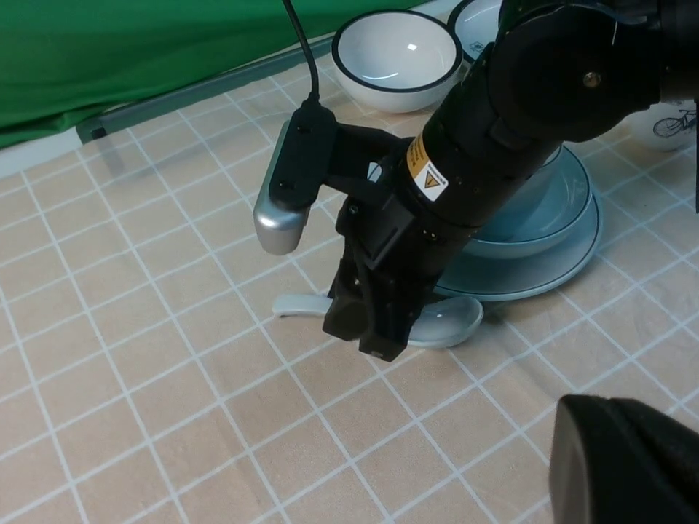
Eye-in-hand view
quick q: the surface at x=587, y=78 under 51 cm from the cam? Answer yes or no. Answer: Yes.
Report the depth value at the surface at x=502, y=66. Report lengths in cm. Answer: 26.0 cm.
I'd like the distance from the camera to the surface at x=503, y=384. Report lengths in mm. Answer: 416 mm.
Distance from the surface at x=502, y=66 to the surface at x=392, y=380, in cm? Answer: 22.4 cm.
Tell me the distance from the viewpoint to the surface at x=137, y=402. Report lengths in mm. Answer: 416 mm.
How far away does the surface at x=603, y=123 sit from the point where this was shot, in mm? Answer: 265 mm.
